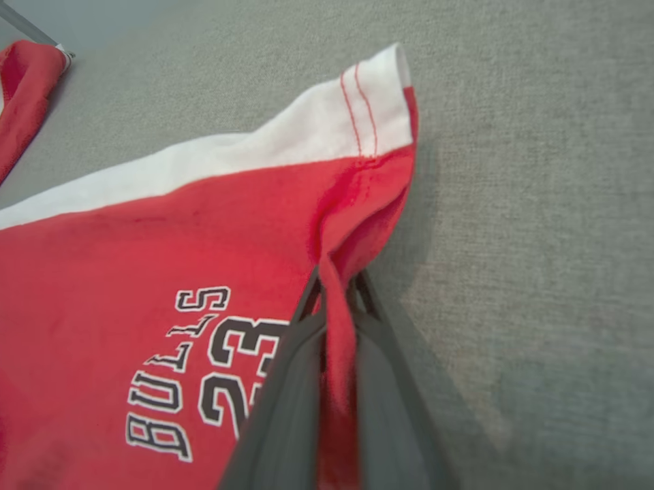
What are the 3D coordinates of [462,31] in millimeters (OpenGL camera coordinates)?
(56, 87, -134)

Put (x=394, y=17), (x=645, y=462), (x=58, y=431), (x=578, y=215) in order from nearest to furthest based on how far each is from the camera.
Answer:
1. (x=645, y=462)
2. (x=578, y=215)
3. (x=58, y=431)
4. (x=394, y=17)

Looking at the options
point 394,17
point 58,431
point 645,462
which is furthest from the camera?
point 394,17

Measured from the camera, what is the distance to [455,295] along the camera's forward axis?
10.1 cm

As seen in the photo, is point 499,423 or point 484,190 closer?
point 499,423

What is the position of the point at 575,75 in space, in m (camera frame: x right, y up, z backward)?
(0.082, 0.056, -0.107)

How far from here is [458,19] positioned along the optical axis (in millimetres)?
138

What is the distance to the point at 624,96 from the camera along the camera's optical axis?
9.9 cm

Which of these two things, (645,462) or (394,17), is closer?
(645,462)

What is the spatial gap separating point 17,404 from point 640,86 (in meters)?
0.271

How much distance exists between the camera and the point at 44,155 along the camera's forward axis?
0.283m

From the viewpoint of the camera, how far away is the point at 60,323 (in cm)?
15.3

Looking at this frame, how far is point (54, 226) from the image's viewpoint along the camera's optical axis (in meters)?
0.174

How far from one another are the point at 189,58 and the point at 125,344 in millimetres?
193

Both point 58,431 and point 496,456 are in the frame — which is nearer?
point 496,456

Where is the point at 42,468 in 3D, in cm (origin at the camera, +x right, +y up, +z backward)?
(-11.1, -8.8, -12.5)

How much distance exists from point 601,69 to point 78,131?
33.5 centimetres

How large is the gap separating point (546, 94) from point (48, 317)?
0.755 ft

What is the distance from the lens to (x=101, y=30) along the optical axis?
70.7cm

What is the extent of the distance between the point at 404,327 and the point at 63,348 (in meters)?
0.151

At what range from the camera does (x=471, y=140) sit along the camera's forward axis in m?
0.115

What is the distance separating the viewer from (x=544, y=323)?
0.089 metres
